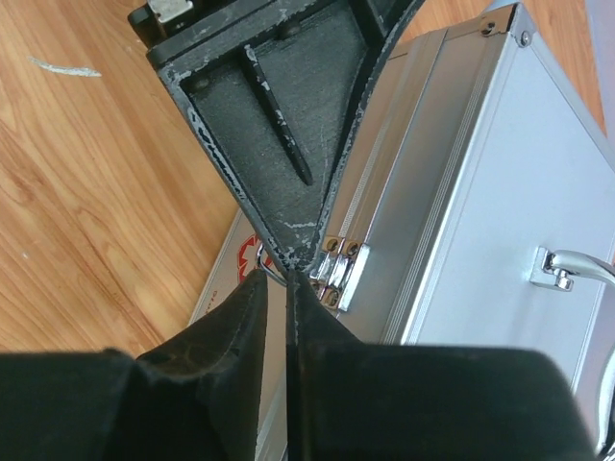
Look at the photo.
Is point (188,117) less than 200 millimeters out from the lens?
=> yep
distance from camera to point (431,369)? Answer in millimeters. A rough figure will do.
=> about 34 millimeters
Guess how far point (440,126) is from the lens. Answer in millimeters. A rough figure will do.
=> about 165 millimeters
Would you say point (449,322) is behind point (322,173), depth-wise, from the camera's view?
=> yep
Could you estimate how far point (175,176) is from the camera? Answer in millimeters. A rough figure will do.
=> about 250 millimeters
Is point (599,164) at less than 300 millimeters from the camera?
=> yep
